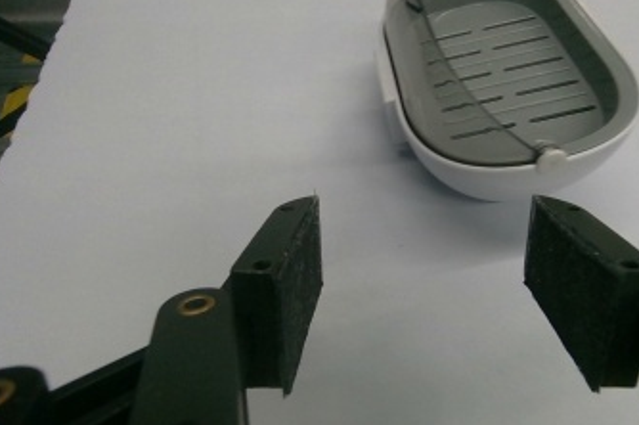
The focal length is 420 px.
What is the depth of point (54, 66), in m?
0.21
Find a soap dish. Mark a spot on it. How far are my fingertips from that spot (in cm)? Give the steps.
Where the fingertips would meet: at (416, 230), depth ~ 11.4 cm
Soap dish: at (509, 89), depth ~ 17.7 cm
Ahead = object depth - fingertip depth = 17.7 - 11.4 = 6.3 cm
Right of the fingertips ~ 4.6 cm
Down from the fingertips ~ -5.6 cm
Distance = sqrt(ahead**2 + right**2 + down**2) = sqrt(6.3**2 + 4.6**2 + (-5.6)**2) = 9.6 cm
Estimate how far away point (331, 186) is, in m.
0.18
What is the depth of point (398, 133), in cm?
17.7
